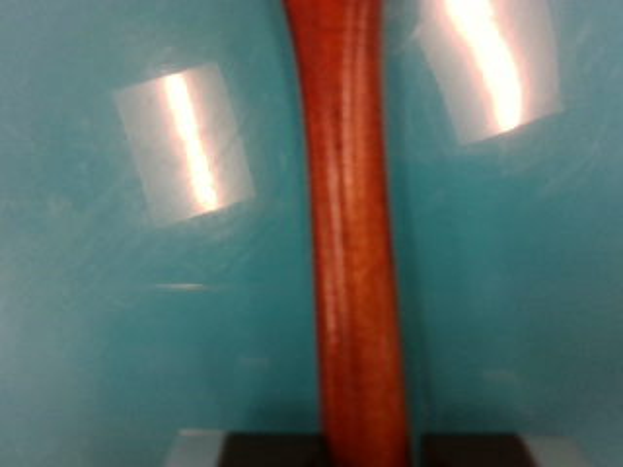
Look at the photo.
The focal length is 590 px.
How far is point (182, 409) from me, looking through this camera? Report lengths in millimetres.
Depth: 74 mm.

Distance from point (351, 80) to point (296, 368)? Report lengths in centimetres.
About 3.5 cm.

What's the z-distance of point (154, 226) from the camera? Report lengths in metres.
0.075 m.

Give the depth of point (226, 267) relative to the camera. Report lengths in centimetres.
The depth is 7.4 cm.

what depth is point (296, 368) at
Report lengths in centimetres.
It's 7.4 cm away.

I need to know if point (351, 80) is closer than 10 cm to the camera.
Yes.

